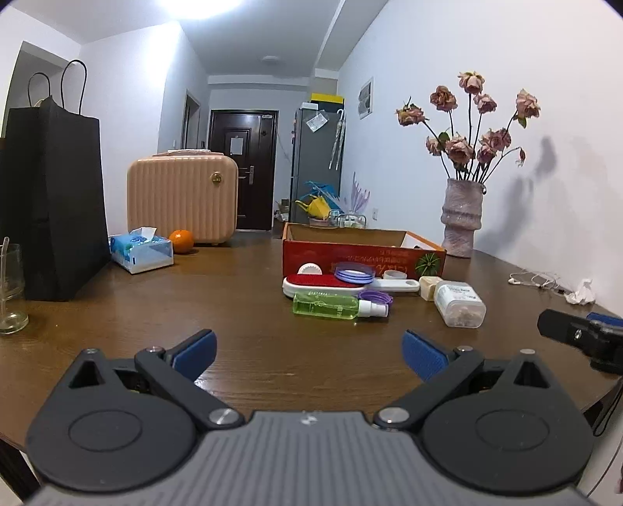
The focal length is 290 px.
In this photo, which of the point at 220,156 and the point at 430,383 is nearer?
the point at 430,383

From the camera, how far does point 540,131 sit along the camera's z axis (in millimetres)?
633

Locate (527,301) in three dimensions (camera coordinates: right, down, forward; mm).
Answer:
(453, 88, 478)

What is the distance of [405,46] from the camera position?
1.500 metres

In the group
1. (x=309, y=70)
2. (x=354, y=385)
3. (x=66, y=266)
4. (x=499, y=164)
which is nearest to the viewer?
(x=354, y=385)

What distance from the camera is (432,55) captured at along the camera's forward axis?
1.209 m

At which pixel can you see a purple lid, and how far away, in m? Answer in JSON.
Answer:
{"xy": [375, 297], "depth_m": 0.422}

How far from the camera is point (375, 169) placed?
2203mm

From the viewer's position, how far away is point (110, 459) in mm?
35

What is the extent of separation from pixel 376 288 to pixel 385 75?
6.944ft

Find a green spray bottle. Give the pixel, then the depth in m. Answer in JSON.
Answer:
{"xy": [331, 306], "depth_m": 0.386}

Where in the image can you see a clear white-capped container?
[459,304]

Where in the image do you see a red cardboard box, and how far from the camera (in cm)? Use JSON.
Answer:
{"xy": [362, 257], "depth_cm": 53.8}

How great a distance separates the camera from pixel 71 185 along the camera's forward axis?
0.371m

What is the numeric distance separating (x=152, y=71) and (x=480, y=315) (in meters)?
3.349

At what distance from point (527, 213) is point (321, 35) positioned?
3210 mm

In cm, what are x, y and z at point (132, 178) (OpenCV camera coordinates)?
(-46.4, -21.1, 64.1)

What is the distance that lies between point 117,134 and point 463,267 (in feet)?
10.505

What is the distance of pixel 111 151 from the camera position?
2.381 meters

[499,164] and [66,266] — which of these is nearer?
[66,266]

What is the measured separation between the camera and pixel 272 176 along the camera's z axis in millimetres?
4898
